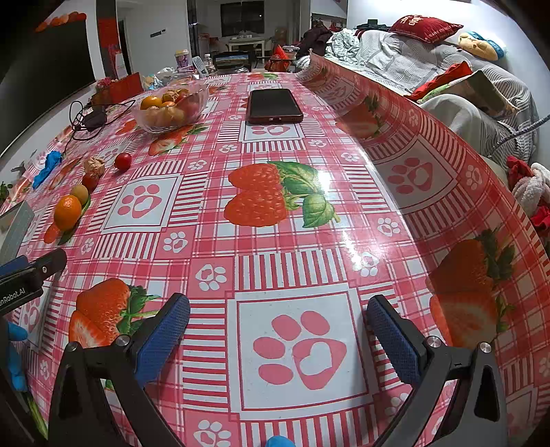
What's the distance from my viewpoint to the spot at (147, 144)? Answer in a sentence.
The spot at (147, 144) lies at roughly 0.232 meters from the camera.

What's the distance from my viewpoint to the spot at (179, 173)? Answer in a sentence.
The camera is separated from the spot at (179, 173) by 0.184 meters.

Is the spot at (375, 66) or the spot at (185, 278) the nearer one? Answer in a sentence.
When the spot at (375, 66) and the spot at (185, 278) are compared by distance to the camera, the closer is the spot at (185, 278).

